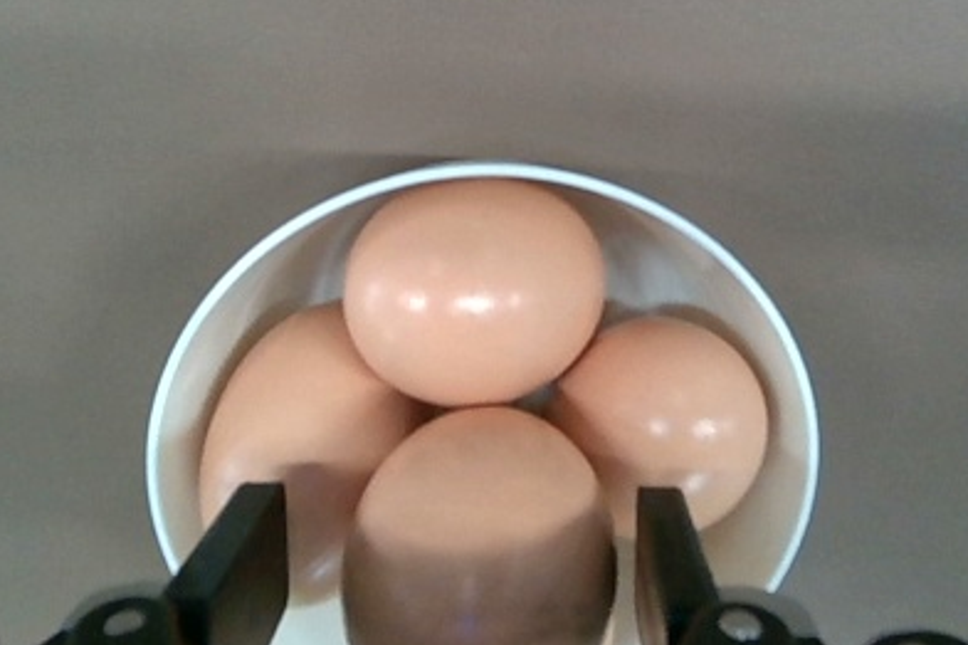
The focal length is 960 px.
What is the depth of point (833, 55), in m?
0.20
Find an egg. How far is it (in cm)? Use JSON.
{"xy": [482, 562], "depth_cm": 13.4}
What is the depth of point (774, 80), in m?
0.20
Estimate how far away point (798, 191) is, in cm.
20.3
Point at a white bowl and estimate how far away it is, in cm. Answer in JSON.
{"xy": [663, 260], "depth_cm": 18.2}
